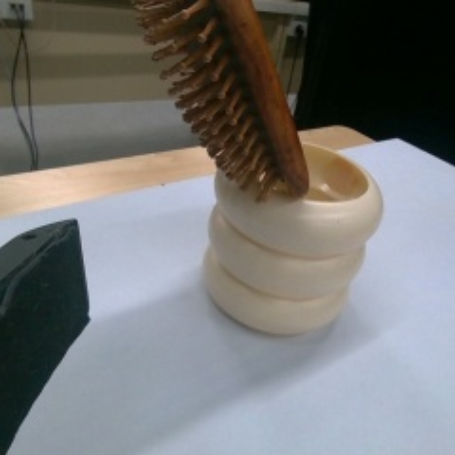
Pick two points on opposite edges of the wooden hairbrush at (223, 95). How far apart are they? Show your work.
Physical size ~ 4.2 cm
Edge pixels: (184, 109), (277, 77)
Apparent size = sqrt((277 - 184)**2 + (109 - 77)**2) = 98 px
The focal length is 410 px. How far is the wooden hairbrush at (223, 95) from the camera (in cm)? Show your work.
Distance = focal length * physical size / apparent size = 410 * 4.2 / 98 = 17.6 cm
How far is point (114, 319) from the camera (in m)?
0.255
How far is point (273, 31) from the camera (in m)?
1.713
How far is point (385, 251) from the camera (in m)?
0.368
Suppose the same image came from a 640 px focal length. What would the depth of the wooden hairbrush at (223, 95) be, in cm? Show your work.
Distance = focal length * physical size / apparent size = 640 * 4.2 / 98 = 27.4 cm
